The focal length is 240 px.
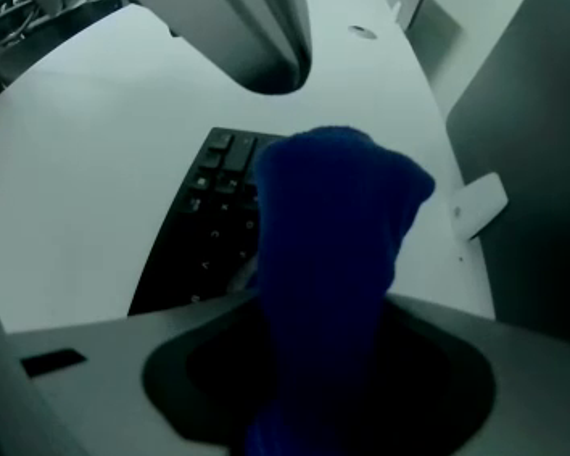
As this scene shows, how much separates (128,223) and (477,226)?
0.921ft

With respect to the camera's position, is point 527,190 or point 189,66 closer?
point 527,190

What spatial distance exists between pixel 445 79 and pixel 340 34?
336 mm

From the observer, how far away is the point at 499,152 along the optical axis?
149 millimetres

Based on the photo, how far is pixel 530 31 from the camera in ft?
0.306

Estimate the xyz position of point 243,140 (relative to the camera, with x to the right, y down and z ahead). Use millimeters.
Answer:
(-35, -69, 188)

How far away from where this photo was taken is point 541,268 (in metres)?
0.110

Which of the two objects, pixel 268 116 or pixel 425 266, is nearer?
pixel 425 266

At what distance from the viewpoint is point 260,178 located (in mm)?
93

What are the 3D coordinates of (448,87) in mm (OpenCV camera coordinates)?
(416, -344, 462)

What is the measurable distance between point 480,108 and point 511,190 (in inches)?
3.77

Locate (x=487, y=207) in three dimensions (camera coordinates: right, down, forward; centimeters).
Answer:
(16.1, -0.9, 15.6)

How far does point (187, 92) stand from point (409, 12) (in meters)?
0.537

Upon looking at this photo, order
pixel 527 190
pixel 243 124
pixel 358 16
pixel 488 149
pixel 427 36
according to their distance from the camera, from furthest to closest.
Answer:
pixel 427 36
pixel 358 16
pixel 243 124
pixel 488 149
pixel 527 190

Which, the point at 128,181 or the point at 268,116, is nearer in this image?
the point at 128,181

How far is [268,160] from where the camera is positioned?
9.0 centimetres

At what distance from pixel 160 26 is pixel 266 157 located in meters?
0.474

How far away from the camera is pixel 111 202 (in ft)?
0.608

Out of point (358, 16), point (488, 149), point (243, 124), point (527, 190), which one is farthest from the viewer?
point (358, 16)

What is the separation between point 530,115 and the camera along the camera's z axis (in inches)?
4.45

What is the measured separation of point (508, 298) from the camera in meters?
0.137

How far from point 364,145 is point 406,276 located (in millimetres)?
131

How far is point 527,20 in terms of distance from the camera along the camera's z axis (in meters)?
0.093
